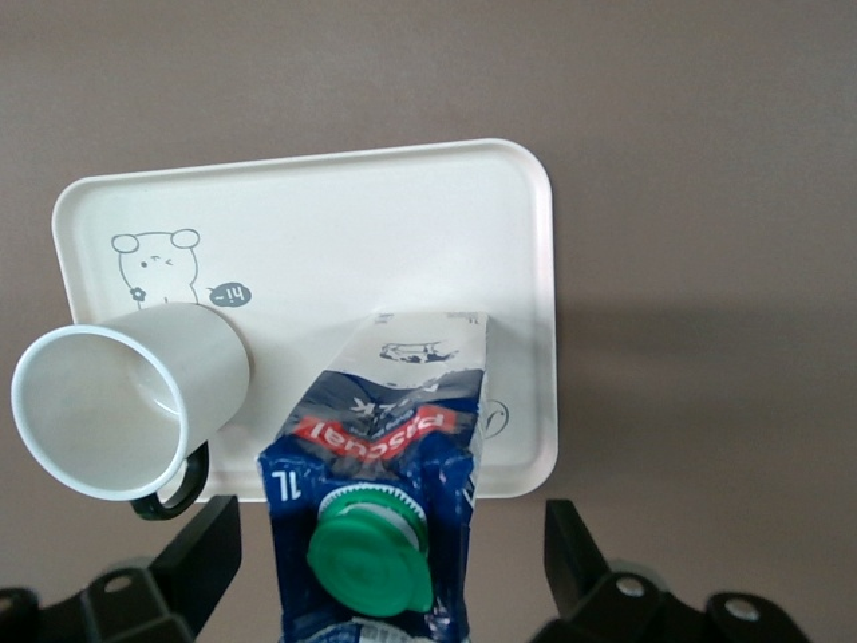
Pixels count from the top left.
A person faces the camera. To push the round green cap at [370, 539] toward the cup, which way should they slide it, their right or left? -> Right
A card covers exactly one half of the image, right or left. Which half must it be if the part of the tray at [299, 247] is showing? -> Right
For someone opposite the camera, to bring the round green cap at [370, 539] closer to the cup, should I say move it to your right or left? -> Right
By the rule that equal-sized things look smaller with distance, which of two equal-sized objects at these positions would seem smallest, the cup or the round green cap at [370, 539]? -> The cup
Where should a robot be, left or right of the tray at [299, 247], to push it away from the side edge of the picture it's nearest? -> Left
